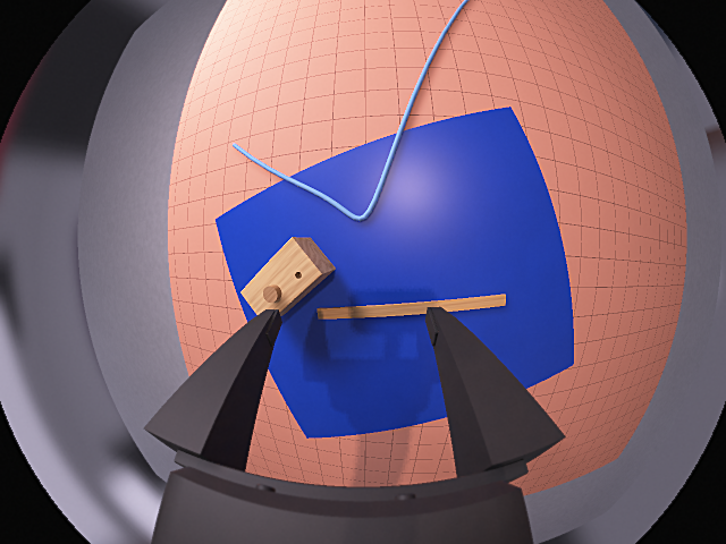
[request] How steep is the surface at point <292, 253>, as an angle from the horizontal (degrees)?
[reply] 0
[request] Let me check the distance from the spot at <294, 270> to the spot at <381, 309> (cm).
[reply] 9
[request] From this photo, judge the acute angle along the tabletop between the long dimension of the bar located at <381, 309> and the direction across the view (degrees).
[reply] 6
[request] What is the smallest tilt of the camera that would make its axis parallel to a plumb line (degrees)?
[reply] 12
